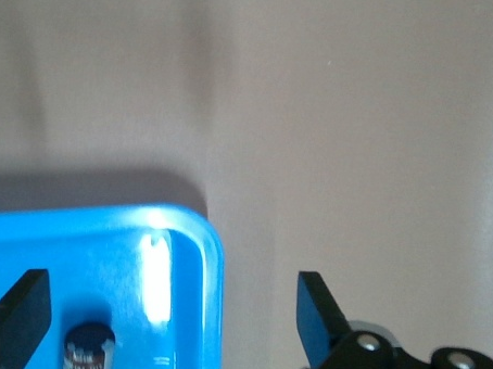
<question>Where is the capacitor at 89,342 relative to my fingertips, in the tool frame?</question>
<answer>left 5.3 cm, down 6.3 cm, forward 7.1 cm</answer>
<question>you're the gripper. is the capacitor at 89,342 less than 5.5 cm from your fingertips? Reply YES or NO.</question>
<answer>NO</answer>
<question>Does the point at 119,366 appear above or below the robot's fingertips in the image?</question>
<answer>below</answer>
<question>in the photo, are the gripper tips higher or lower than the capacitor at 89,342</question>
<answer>higher</answer>
